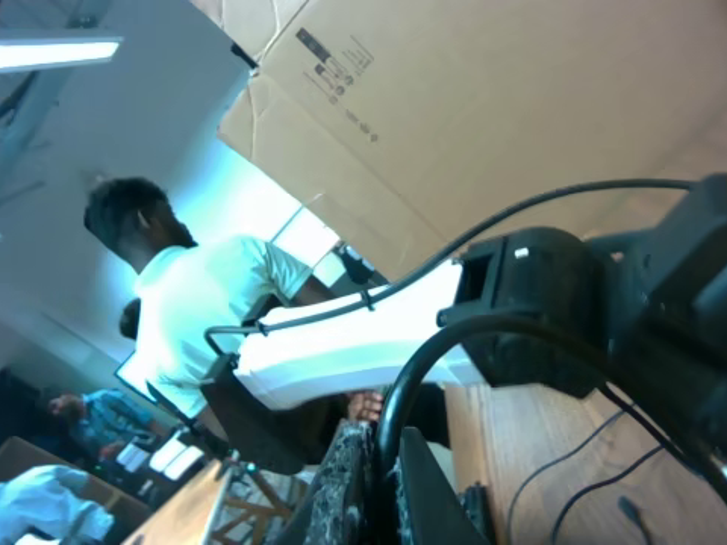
<question>Between the spot at column 611, row 488 and the spot at column 11, row 395, which is nearer the lens?</question>
<answer>spot at column 611, row 488</answer>
<question>Guess how far the spot at column 715, row 398 is from the lens. In centimeters, please. Digits only.</question>
<answer>21.9</answer>
<question>Looking at this photo, is the spot at column 600, row 306 or the spot at column 240, row 280 farther from where the picture was taken?</question>
<answer>spot at column 240, row 280</answer>
<question>What distance is there between the spot at column 611, row 488 and the spot at column 600, row 306 in centimeters? Digits only.</question>
<answer>42.2</answer>
<question>I want to know how far the spot at column 502, row 227 is from the spot at column 715, row 398. In centimeters, please. Digits only.</question>
<answer>79.0</answer>
<question>Okay, the spot at column 544, row 70 versus the spot at column 502, row 227: which one's closer to the camera?</question>
<answer>spot at column 544, row 70</answer>
